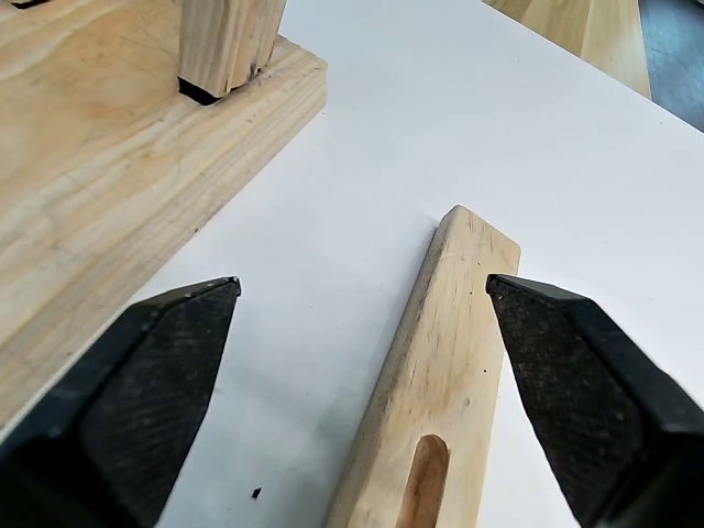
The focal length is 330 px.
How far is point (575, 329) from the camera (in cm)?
6.2
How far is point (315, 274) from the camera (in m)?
0.15
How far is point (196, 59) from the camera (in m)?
0.13
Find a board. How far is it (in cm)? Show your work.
Location: (436, 387)
Edge pixels: (385, 363), (494, 401)
Size in the image = sqrt((494 - 385)**2 + (401 - 363)**2) = 115 px
Physical size ~ 4.0 cm
Distance from the camera = focal length * physical size / size in the image = 330 * 4.0 / 115 = 11.5 cm
